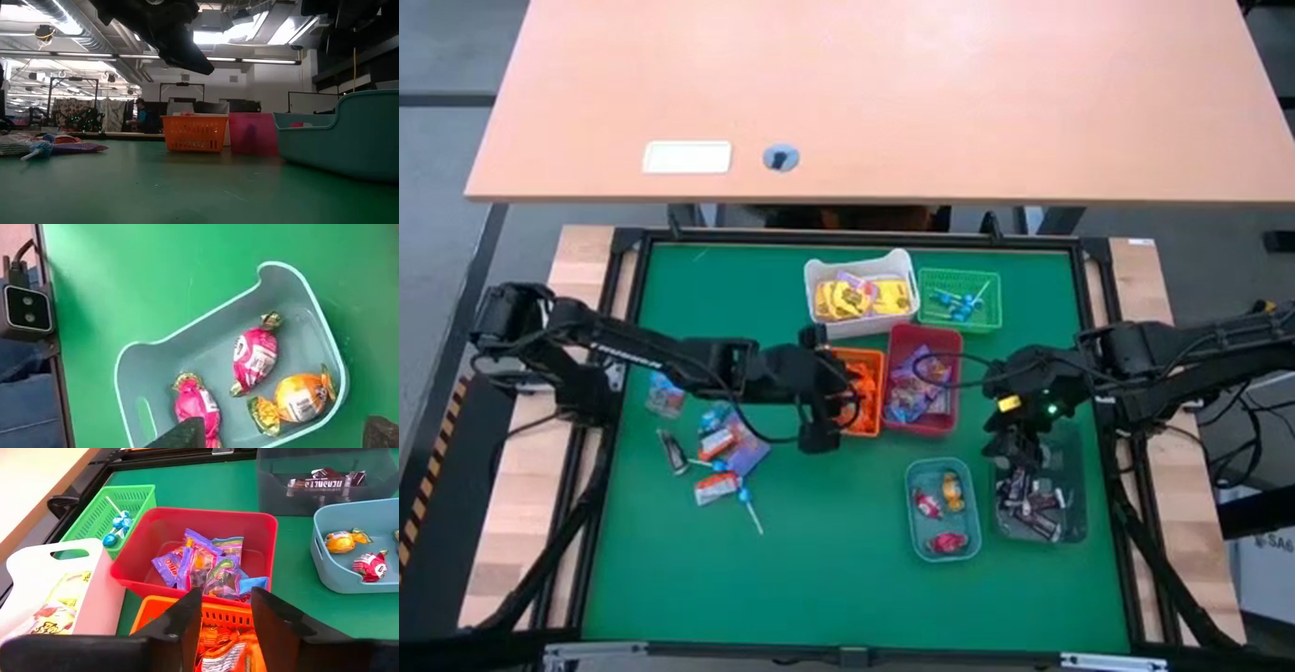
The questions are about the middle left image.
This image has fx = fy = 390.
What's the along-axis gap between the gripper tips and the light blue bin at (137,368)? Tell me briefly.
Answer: Roughly 17.7 cm ahead of the tips.
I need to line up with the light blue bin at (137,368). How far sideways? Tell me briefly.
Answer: 9.5 cm to the left or so.
